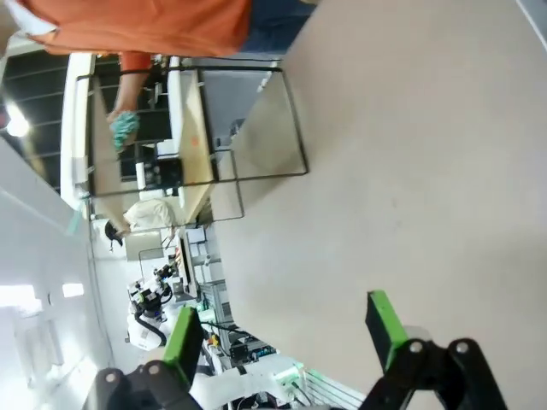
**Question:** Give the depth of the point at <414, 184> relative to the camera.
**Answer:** The point at <414, 184> sits about 0.298 m away.

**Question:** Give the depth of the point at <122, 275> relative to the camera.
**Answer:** The point at <122, 275> sits about 5.081 m away.

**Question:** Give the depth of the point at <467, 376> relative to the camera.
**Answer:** The point at <467, 376> sits about 0.071 m away.

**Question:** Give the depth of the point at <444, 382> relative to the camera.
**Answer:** The point at <444, 382> sits about 0.081 m away.

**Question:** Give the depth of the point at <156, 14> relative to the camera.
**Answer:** The point at <156, 14> sits about 0.516 m away.

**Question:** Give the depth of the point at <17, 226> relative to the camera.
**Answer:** The point at <17, 226> sits about 2.351 m away.

